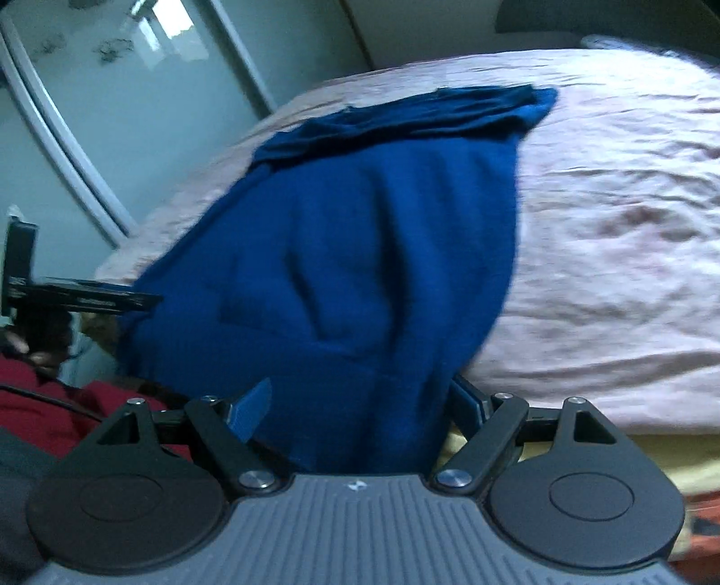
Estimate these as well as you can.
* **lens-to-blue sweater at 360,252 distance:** 22.8 centimeters
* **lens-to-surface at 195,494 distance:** 4.7 centimeters
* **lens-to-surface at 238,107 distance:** 103.3 centimeters
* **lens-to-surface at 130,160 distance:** 77.3 centimeters
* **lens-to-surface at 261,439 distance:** 14.6 centimeters
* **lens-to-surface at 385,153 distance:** 34.3 centimeters
